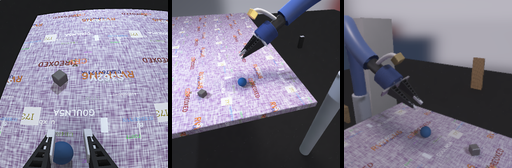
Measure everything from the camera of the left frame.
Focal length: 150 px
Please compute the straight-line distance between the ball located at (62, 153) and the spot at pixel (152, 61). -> 31.7 cm
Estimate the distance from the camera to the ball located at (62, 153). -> 21.2 cm
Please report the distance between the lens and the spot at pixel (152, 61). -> 37.7 cm
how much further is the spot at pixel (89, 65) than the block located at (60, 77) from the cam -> 5.4 cm
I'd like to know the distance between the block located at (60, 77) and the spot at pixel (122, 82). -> 14.2 cm
